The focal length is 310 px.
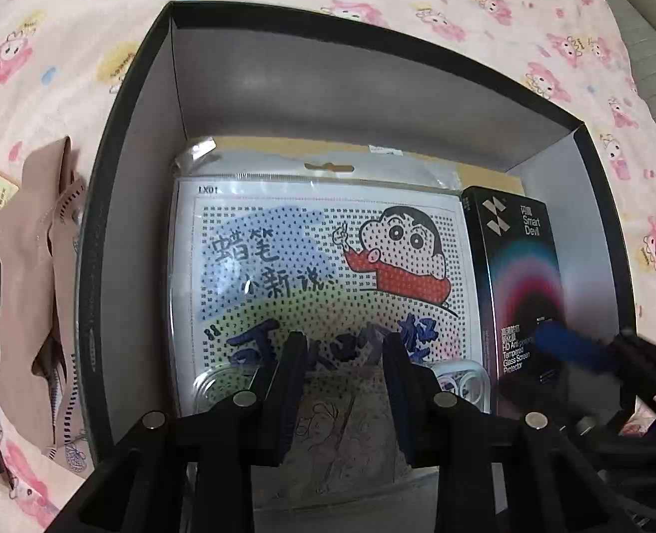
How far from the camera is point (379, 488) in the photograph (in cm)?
12.8

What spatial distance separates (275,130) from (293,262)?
0.318ft

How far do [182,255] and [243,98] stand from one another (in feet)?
0.31

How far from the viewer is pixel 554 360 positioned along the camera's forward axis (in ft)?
0.61

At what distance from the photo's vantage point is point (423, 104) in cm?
17.0

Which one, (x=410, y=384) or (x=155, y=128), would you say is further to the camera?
(x=155, y=128)

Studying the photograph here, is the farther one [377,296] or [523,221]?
[523,221]

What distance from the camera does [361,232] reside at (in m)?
0.16

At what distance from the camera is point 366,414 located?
136mm

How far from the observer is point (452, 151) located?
0.22 meters

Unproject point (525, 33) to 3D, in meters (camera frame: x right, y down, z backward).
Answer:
(0.352, -0.424, -0.345)

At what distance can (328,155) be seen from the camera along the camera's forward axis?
177 mm

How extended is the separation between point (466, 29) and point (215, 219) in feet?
1.50

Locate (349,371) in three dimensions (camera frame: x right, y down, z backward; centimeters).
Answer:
(1.0, 5.1, -14.3)

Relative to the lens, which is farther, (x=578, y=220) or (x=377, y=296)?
(x=578, y=220)

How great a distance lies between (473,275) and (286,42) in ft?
0.56

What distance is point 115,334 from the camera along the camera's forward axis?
8.0cm

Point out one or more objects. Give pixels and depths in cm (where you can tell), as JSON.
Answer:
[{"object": "line-drawing card", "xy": [338, 427], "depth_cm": 13.0}, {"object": "black Smart Devil box", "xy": [528, 287], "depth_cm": 19.0}, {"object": "beige cloth pouch", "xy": [39, 287]}, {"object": "clear phone case", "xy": [458, 381]}, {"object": "bagged cartoon bead kit", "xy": [323, 257], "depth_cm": 15.2}]
